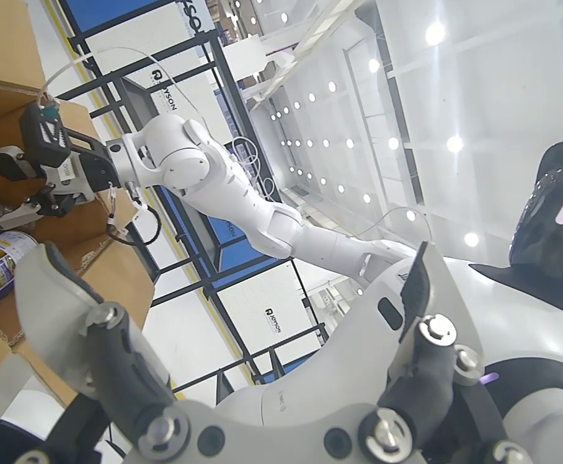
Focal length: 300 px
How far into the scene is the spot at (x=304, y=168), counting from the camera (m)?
7.477 metres
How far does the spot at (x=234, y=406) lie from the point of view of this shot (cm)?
51.7 centimetres
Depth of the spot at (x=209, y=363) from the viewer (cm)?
271.7 centimetres
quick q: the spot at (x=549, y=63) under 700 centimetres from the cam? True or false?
true
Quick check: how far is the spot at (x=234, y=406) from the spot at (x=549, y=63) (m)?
6.091 metres
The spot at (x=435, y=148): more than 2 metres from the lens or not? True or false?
true
